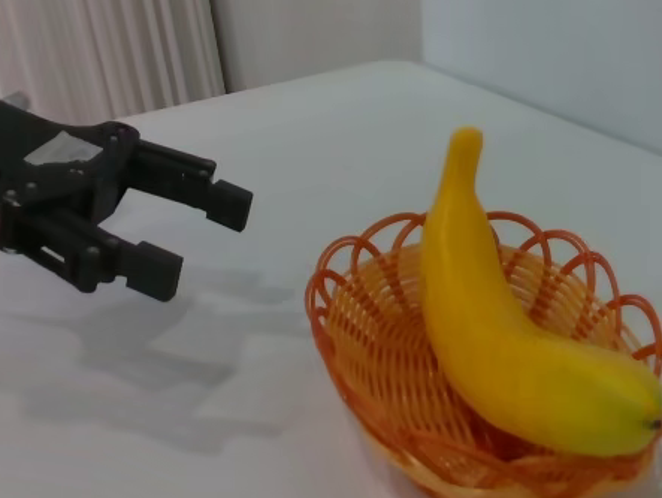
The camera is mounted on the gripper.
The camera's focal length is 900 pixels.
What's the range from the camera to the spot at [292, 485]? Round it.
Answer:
0.35 m from the camera.
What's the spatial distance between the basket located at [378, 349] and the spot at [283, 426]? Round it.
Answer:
Around 0.05 m, point to point.
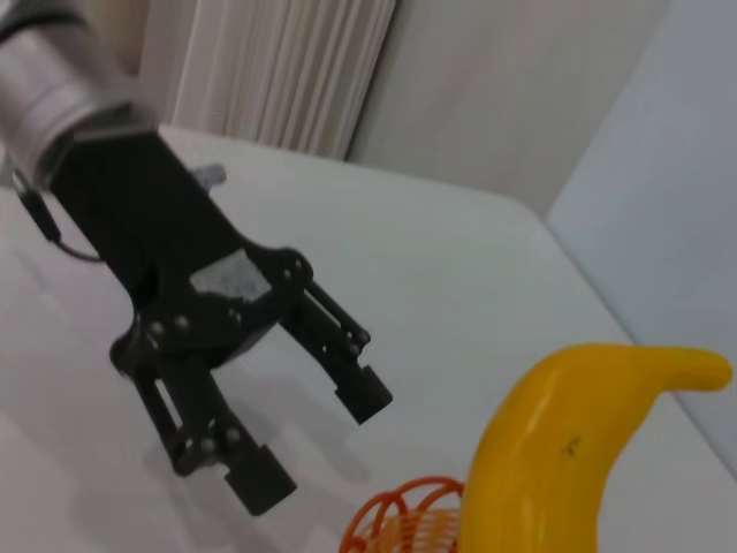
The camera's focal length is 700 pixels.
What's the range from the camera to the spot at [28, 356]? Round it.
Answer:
0.34 m from the camera.
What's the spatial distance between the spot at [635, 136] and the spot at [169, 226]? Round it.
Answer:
Around 0.49 m, point to point.
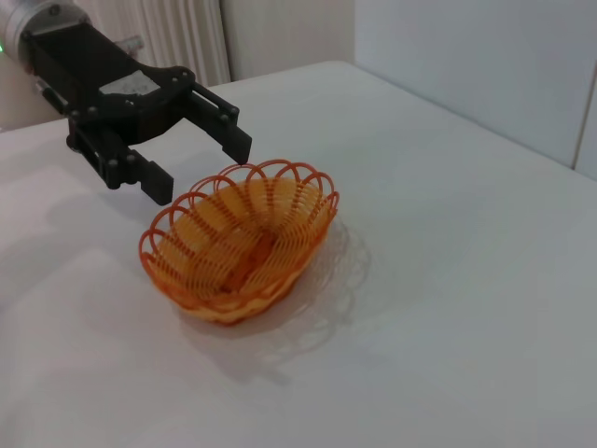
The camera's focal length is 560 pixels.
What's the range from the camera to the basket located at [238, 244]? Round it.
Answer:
0.46 m from the camera.
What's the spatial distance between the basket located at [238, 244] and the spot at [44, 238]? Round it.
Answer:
Around 0.18 m, point to point.
